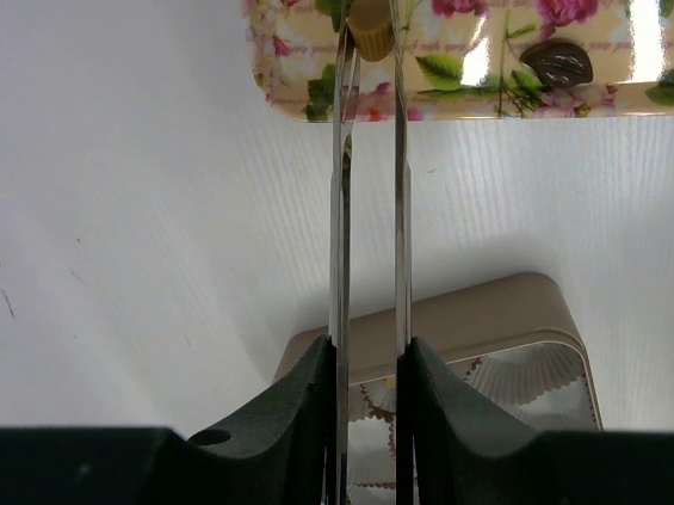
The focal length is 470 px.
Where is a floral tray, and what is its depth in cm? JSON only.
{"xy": [667, 56], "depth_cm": 20.3}
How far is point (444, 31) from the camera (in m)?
0.206
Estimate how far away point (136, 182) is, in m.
0.260
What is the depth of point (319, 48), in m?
0.214
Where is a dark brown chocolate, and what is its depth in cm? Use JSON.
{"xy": [561, 65], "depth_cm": 20.3}
